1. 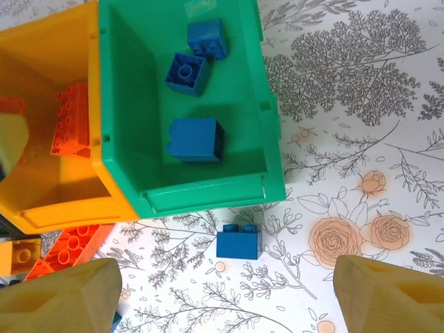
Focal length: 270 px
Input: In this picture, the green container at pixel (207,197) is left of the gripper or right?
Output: left
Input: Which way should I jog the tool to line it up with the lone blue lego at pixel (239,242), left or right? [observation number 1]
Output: right
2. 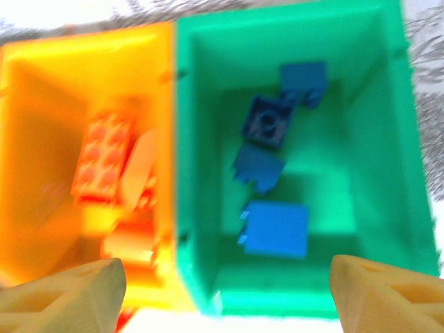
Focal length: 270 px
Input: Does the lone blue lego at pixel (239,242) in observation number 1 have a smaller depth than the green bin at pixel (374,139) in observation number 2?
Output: no
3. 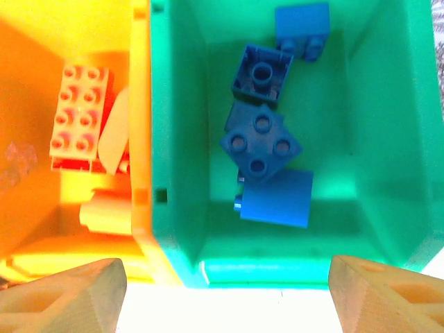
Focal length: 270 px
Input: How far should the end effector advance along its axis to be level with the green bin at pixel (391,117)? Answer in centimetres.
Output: 5.5
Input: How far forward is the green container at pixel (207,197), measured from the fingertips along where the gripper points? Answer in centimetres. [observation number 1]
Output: 10.8
